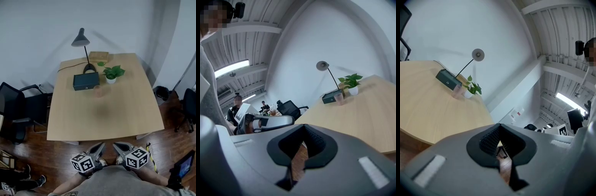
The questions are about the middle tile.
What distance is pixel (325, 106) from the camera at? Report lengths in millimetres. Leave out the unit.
593
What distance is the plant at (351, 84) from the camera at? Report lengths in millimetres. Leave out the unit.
393
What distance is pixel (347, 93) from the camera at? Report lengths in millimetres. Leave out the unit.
527
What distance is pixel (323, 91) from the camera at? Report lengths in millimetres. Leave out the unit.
1143
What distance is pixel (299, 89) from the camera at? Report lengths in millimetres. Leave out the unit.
1628
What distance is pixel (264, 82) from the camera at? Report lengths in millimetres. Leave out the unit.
3567
